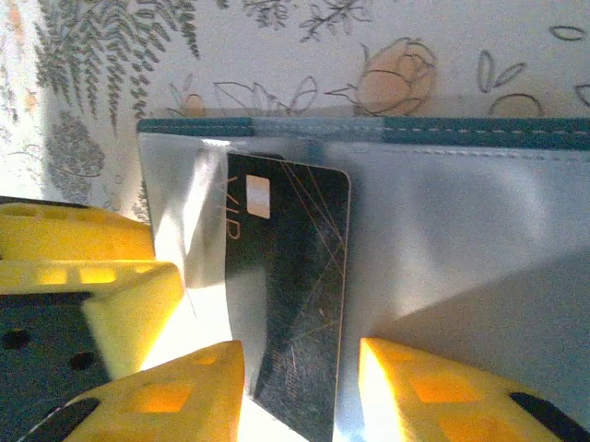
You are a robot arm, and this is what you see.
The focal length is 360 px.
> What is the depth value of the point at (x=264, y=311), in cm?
Seen from the camera, the point at (x=264, y=311) lies at a depth of 11.4 centimetres.
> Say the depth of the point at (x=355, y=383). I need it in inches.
From where the picture was taken, the point at (x=355, y=383) is about 3.9 inches away.
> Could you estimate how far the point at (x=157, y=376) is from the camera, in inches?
In camera coordinates, the point at (x=157, y=376) has a depth of 2.8 inches.
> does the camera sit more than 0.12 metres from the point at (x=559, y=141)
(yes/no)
No.
